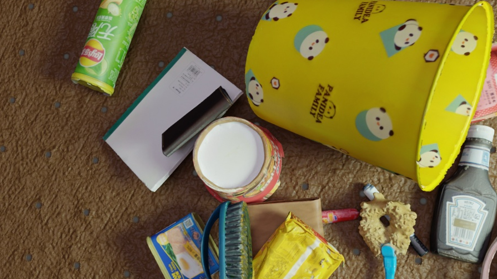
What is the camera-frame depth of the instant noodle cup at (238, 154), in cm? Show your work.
Edges: (192, 154), (284, 154)
Actual span across the view ≈ 13.7 cm
Apparent span = 284 − 192 = 92 px
Focal length ≈ 510 px
Depth = focal length × actual span ÷ apparent span = 510 × 13.7 ÷ 92 = 75.9 cm
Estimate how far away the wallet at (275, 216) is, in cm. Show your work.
Edges: (250, 231), (323, 223)
Actual span across the view ≈ 10.9 cm
Apparent span = √((323 − 250)² + (231 − 223)²) = 73 px
Depth = focal length × actual span ÷ apparent span = 510 × 10.9 ÷ 73 = 76.2 cm
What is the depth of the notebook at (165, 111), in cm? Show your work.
Edges: (214, 69), (128, 167)
Actual span across the view ≈ 21.1 cm
Apparent span = √((214 − 128)² + (167 − 69)²) = 130 px
Depth = focal length × actual span ÷ apparent span = 510 × 21.1 ÷ 130 = 82.8 cm
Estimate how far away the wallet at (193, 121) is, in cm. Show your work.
Edges: (161, 149), (229, 94)
Actual span across the view ≈ 12.7 cm
Apparent span = √((229 − 161)² + (149 − 94)²) = 87 px
Depth = focal length × actual span ÷ apparent span = 510 × 12.7 ÷ 87 = 74.4 cm
